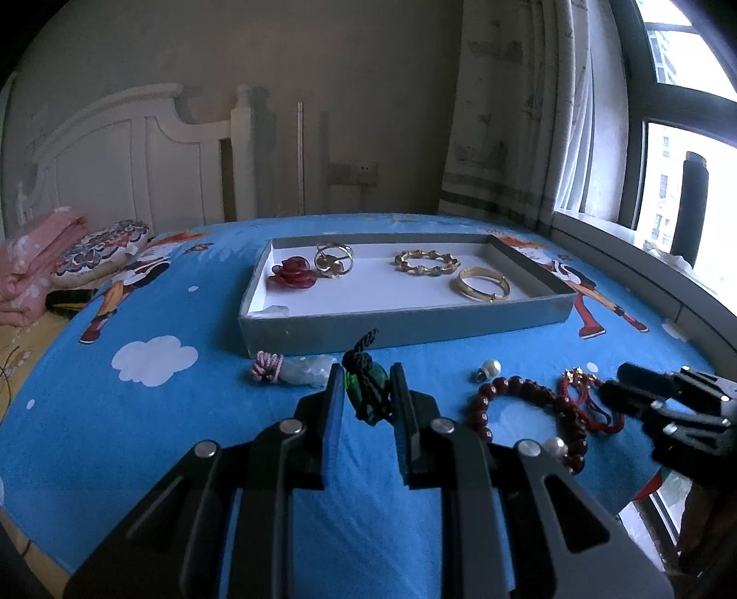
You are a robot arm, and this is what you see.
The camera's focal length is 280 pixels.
quick q: point column 192, row 307 farther from cam than point column 528, row 358? True or false?
=> true
Along the viewing direction, how far away is point column 271, row 350?
=> around 0.182 m
At what distance from the camera does point column 241, row 89 appear?
=> around 0.687 m
camera to point column 520, row 92 distance pls
=> around 0.524 m
